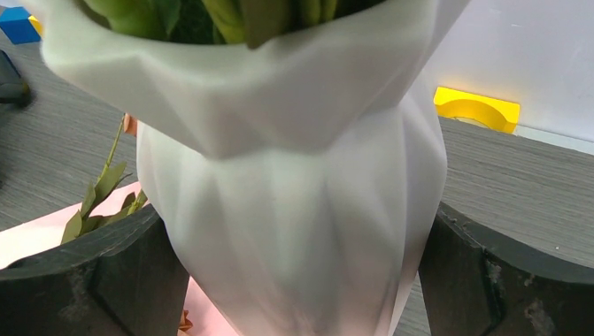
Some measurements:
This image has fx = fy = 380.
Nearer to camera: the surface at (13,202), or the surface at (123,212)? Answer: It looks like the surface at (123,212) is nearer.
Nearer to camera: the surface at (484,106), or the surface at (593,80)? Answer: It looks like the surface at (593,80) is nearer.
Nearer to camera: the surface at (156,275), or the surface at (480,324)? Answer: It looks like the surface at (480,324) is nearer.
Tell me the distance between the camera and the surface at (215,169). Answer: That's 7.1 centimetres.
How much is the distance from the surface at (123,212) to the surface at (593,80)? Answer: It comes to 37.2 centimetres.
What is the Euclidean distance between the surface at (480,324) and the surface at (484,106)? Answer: Straight line: 30.1 centimetres.
